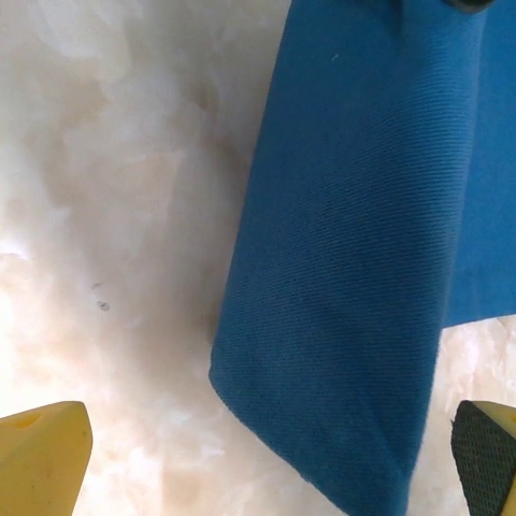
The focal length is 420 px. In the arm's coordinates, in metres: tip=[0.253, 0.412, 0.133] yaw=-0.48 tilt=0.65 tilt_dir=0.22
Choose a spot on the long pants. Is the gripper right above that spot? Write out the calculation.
Long pants: pixel (358, 269)
Where the gripper would land: (142, 326)
Error right in the picture ≈ 0.042 m
Error up in the picture ≈ 0.031 m
Picture right, in the arm's axes = (cos(yaw), sin(yaw)) = (cos(-0.48), sin(-0.48)) = (0.887, -0.462)
Picture up, in the arm's axes = (-sin(yaw), cos(yaw)) = (0.462, 0.887)
Move = error right · picture right + error up · picture up = 0.042 · (0.887, -0.462) + 0.031 · (0.462, 0.887) = (0.052, 0.008) m
Goal = tip + move = (0.253, 0.412) + (0.052, 0.008) = (0.305, 0.420) m
Distance to move = √(0.052² + 0.008²) = 0.053 m
Lined up (within 0.02 m)? 0.053 ≥ 0.02, so no
